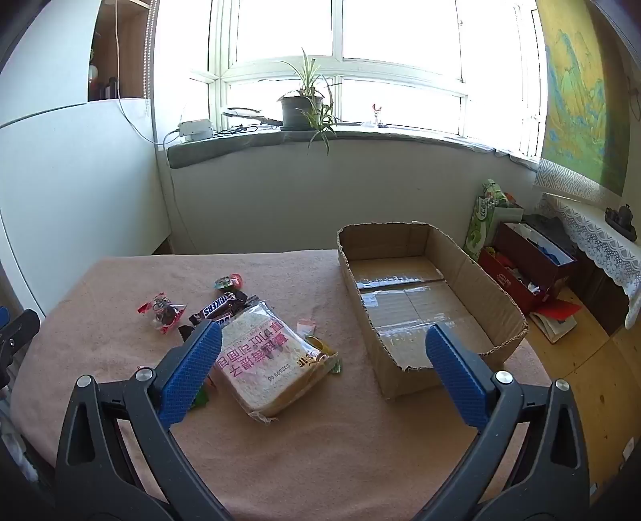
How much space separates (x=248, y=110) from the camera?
113.7cm

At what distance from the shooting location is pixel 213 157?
0.70 m

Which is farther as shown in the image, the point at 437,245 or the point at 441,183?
the point at 441,183

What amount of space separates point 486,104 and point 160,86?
1.95m

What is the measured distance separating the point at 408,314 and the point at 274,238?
0.63 metres

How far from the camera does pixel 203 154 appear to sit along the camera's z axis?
2.280ft

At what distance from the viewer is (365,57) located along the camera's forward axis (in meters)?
1.16

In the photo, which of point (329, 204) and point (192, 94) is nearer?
point (329, 204)

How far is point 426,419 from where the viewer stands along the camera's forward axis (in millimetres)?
174

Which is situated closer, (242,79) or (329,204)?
(329,204)

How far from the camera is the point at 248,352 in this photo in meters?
0.21

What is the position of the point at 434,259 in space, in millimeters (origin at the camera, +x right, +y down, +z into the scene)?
(188, 11, 383)

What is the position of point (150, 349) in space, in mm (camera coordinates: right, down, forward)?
(-217, 123, 240)

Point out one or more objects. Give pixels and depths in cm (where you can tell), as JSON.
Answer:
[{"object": "empty cardboard box", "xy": [425, 305], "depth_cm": 30.8}, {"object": "red box", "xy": [525, 261], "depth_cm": 62.2}, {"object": "potted plant", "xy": [303, 108]}, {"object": "red-ended dark candy bag", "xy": [162, 313], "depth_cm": 26.3}, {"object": "small round jelly cup", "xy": [228, 281], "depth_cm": 34.1}, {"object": "green carton", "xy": [483, 219], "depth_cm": 78.8}]

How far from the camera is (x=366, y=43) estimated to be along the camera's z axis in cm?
111.4

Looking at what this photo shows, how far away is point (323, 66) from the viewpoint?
115.2cm

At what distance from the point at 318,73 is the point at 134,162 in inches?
44.64

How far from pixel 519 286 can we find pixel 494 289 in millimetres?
548
